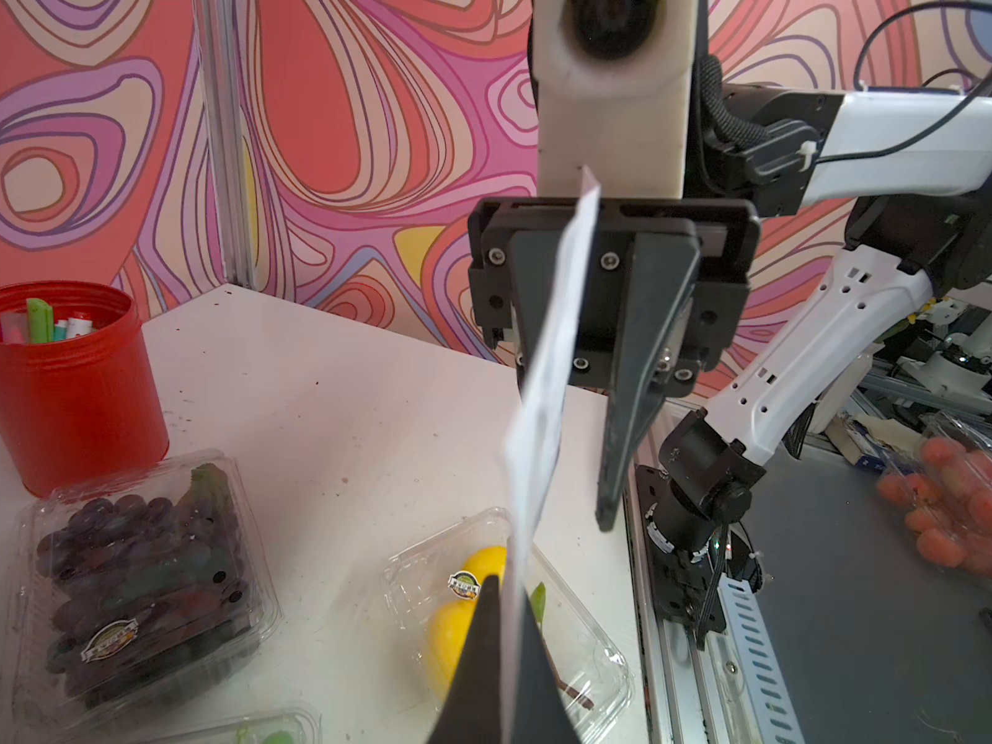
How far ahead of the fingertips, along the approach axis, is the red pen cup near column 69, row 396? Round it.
~0.23 meters.

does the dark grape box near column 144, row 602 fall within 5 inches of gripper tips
No.

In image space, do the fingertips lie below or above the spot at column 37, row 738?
Above.

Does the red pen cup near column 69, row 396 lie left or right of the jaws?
Left.

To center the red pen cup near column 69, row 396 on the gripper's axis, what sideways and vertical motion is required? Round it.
Left: 0.35 meters and down: 0.08 meters.

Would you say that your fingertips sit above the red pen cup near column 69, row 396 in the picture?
No.

